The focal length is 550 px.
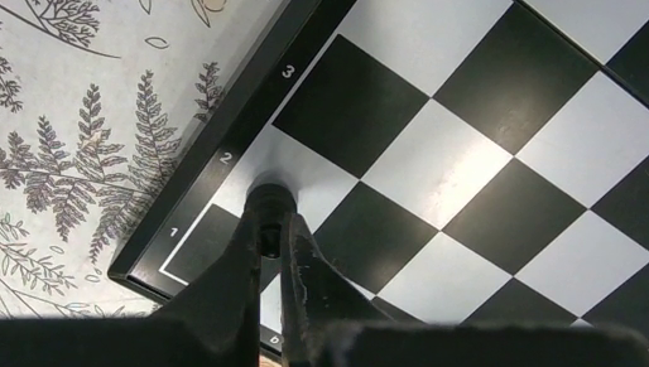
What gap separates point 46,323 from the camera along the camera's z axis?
1.29 inches

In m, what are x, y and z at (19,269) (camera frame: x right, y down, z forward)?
(-0.112, 0.032, 0.193)

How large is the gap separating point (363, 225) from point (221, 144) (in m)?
0.050

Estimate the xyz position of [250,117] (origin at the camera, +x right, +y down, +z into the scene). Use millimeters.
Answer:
(-21, -18, 151)

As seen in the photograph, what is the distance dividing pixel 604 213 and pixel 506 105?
0.166ft

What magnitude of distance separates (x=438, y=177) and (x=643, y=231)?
0.069 metres

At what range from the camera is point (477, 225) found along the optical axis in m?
0.173

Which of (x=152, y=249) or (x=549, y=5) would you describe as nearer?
(x=549, y=5)

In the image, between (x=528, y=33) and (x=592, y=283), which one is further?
(x=592, y=283)

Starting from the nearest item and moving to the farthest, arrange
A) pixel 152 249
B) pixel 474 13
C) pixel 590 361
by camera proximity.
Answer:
pixel 590 361
pixel 474 13
pixel 152 249

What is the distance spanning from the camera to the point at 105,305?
20.4cm

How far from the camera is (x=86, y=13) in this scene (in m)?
0.149

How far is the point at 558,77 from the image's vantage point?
0.150 meters

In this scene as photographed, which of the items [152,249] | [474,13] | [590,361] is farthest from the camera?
[152,249]

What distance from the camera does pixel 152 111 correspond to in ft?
0.542

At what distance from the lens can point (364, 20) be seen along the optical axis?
0.458ft

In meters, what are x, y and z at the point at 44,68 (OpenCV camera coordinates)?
(-0.084, -0.035, 0.156)

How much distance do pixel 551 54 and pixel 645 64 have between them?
0.085 feet

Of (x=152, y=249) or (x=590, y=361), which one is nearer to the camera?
(x=590, y=361)

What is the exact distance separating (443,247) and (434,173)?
1.08 inches

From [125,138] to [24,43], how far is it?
41mm

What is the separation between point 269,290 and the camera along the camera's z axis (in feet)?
0.293

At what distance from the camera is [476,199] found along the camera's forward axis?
16.9 cm
